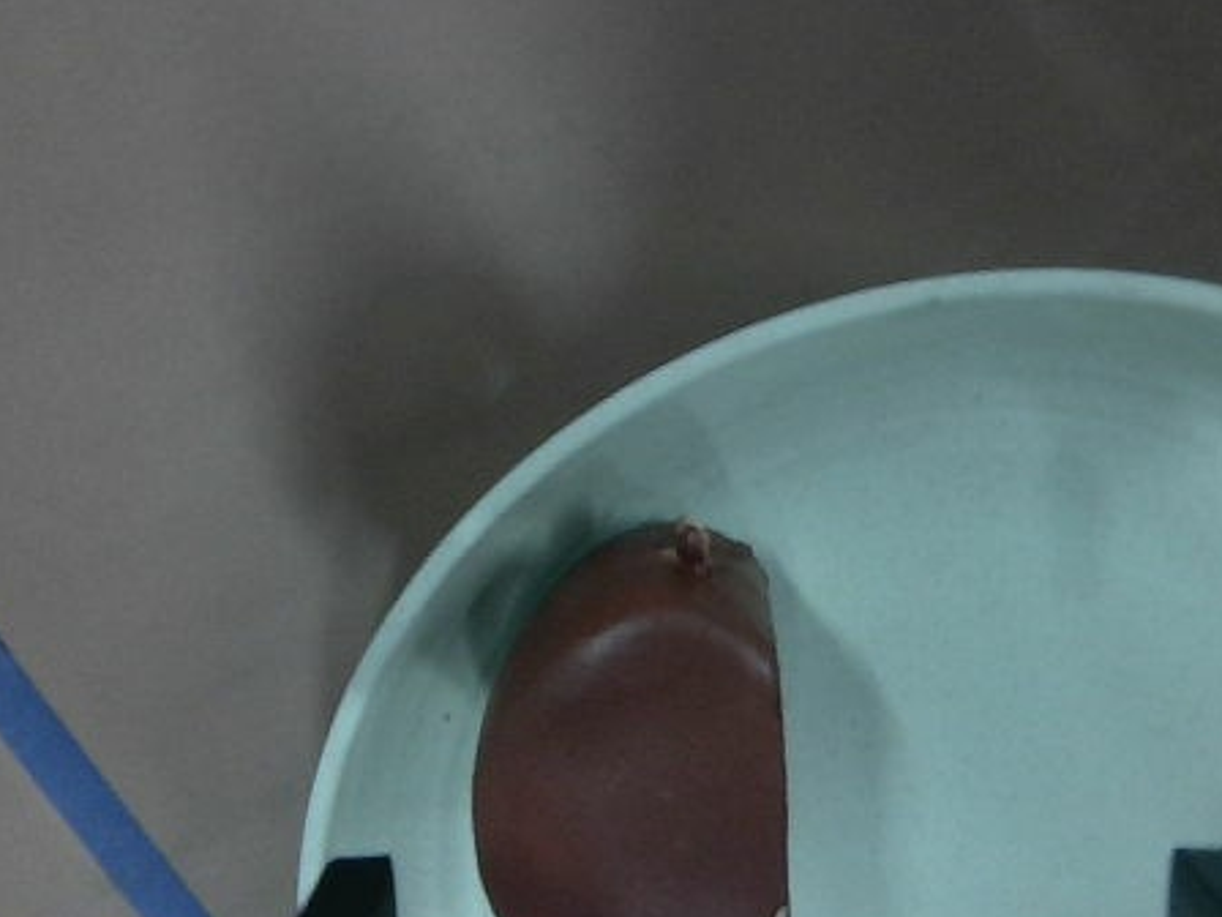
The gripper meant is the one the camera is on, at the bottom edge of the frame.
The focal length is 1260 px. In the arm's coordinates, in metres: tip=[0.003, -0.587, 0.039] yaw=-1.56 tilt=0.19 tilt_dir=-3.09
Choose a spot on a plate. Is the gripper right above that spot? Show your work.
Plate: pixel (1149, 563)
Where the gripper would land: (772, 878)
Error right in the image ~ 0.059 m
Error up in the image ~ 0.027 m
Image right, in the arm's axes = (cos(yaw), sin(yaw)) = (cos(-1.56), sin(-1.56)) = (0.011, -1.000)
Image up, in the arm's axes = (-sin(yaw), cos(yaw)) = (1.000, 0.011)
Move = error right * image right + error up * image up = 0.059 * (0.011, -1.000) + 0.027 * (1.000, 0.011) = (0.028, -0.059) m
Goal = tip + move = (0.003, -0.587) + (0.028, -0.059) = (0.031, -0.646) m
Distance to move = sqrt(0.028**2 + (-0.059)**2) = 0.065 m
Lined up (within 0.02 m)? 0.065 >= 0.02, so no
